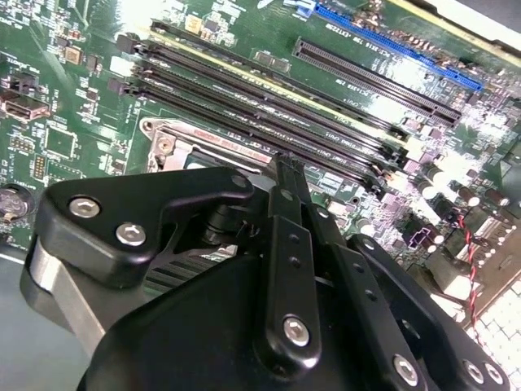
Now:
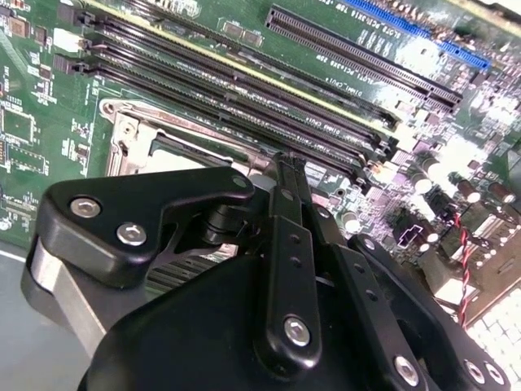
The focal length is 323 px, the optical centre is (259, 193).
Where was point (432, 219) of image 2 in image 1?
[437, 223]
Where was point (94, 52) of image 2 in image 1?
[142, 76]
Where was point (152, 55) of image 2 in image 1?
[191, 79]
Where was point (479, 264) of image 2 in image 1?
[480, 263]
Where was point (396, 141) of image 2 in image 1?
[406, 152]
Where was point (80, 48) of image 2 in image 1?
[133, 73]
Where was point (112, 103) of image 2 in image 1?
[151, 122]
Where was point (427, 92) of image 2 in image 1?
[432, 110]
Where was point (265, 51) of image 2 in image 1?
[292, 76]
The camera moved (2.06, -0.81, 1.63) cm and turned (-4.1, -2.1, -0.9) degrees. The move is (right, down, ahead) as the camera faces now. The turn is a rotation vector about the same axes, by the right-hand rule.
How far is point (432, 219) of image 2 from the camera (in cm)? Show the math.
In image 1: (437, 223)
Lens distortion: small
Without the rotation = (437, 223) rotated by (4.1, 2.1, 0.9) degrees = (452, 203)
Disparity in x = 452 - 432 = 20 px
Pixels from centre = 452 - 259 = 193 px
Depth = (focal length * move right - pixels from centre * move ahead) / disparity = (323 * 2.06 - 193 * 1.63) / 20 = (665.38 - 314.59) / 20 = 350.79 / 20 = 17.5 cm
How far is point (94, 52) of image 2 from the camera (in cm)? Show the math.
In image 1: (142, 76)
Lens distortion: small
Without the rotation = (142, 76) rotated by (4.1, 2.1, 0.9) degrees = (154, 49)
Disparity in x = 154 - 94 = 60 px
Pixels from centre = 154 - 259 = -105 px
Depth = (focal length * move right - pixels from centre * move ahead) / disparity = (323 * 2.06 - (-105) * 1.63) / 60 = (665.38 - (-171.15)) / 60 = 836.53 / 60 = 13.9 cm
